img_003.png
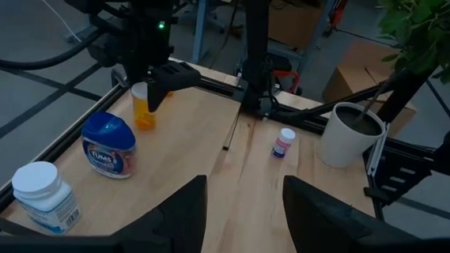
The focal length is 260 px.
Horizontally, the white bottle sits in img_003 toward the left.
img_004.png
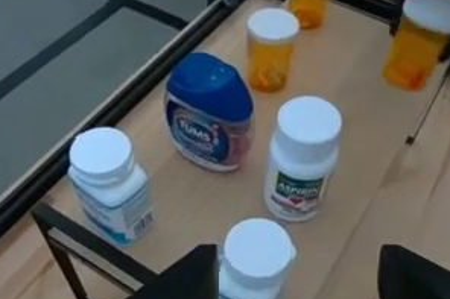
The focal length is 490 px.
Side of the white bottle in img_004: right.
